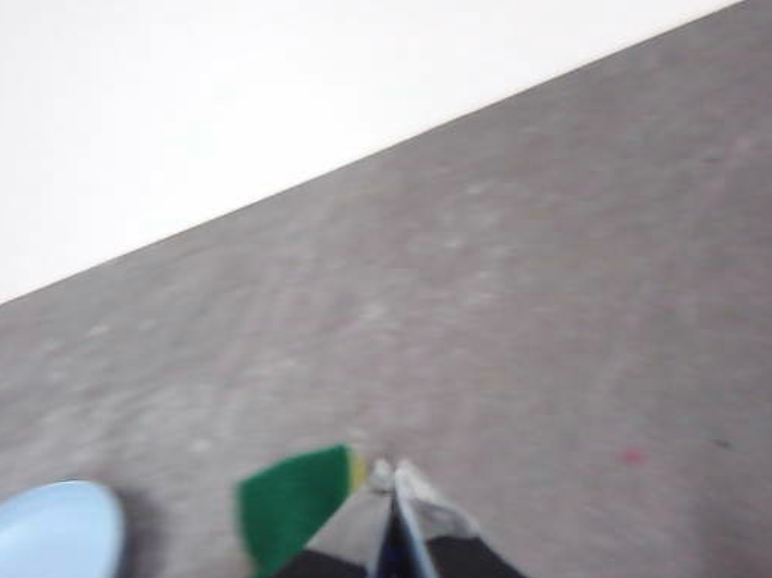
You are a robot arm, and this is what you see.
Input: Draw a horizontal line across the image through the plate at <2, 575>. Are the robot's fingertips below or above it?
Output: Above.
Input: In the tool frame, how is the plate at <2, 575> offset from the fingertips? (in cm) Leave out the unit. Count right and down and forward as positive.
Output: [-25.0, 22.0, 24.4]
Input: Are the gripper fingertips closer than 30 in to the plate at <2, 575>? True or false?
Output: True.
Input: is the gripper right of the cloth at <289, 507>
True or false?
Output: True.
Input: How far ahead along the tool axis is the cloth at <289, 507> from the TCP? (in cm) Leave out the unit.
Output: 17.1
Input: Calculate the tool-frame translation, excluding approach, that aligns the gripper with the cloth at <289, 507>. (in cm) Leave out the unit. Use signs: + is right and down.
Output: [-5.1, 12.1]
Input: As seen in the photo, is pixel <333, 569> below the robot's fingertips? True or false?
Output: True.
